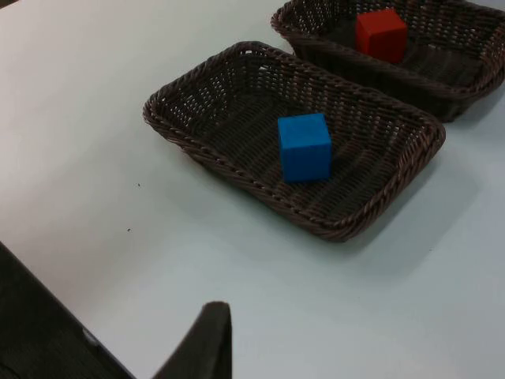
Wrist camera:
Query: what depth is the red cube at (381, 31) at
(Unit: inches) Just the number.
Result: 23.5
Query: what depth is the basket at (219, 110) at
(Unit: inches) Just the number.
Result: 23.6
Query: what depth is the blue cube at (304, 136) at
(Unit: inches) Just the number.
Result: 19.2
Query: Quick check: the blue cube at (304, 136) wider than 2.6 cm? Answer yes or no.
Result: Yes.
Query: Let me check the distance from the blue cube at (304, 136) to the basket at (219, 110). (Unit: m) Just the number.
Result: 0.153
